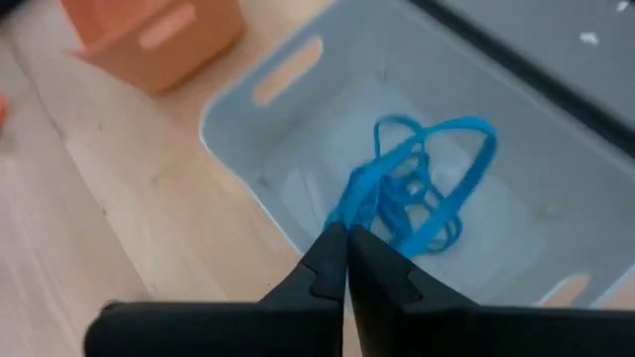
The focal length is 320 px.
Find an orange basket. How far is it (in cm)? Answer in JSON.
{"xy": [151, 39], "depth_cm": 23.8}
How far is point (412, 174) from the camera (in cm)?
22.9
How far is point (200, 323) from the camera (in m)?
0.035
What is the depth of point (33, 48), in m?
0.355
